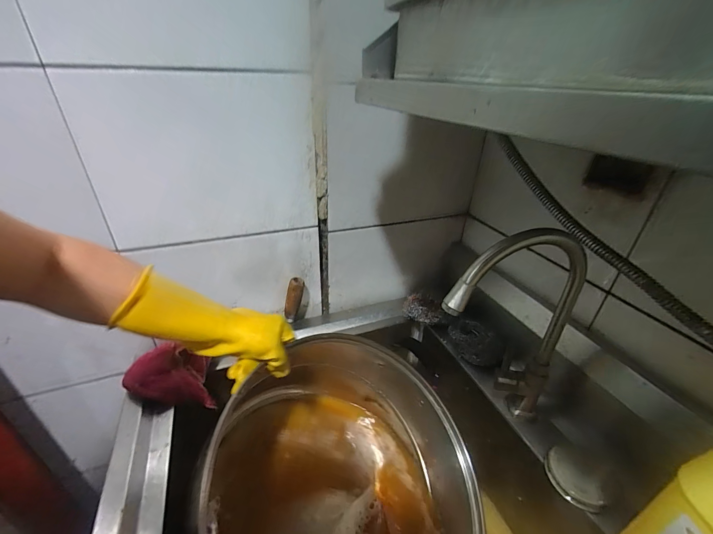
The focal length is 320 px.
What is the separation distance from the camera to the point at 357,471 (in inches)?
23.51

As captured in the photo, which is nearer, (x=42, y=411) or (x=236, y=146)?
(x=236, y=146)

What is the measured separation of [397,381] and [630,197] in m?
0.462

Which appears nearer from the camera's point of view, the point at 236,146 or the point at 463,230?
the point at 236,146

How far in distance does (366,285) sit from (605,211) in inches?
17.51

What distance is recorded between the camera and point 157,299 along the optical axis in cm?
36.4

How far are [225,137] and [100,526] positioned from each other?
52.5cm

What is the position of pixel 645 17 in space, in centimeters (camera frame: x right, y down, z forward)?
(16.0, -13.9, 18.0)

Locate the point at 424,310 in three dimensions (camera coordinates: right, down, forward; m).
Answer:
(0.145, 0.093, 0.693)

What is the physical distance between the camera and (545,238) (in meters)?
0.349

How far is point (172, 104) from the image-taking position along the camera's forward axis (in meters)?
0.450

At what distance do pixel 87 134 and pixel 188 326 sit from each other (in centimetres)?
30.7

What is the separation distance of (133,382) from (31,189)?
1.021 feet

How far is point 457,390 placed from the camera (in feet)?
2.070

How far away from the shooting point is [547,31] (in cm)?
19.8

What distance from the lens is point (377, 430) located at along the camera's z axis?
64.7 cm

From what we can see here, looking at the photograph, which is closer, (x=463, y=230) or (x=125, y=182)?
(x=125, y=182)

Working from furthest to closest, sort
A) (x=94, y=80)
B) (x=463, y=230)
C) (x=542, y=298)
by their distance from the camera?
1. (x=463, y=230)
2. (x=542, y=298)
3. (x=94, y=80)

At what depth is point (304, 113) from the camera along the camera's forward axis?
20.26 inches

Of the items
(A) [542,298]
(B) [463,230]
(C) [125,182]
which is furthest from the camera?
(B) [463,230]

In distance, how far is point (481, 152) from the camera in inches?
19.63

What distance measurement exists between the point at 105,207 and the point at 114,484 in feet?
1.261

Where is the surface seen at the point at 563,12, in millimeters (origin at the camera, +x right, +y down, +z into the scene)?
(120, -148, 188)
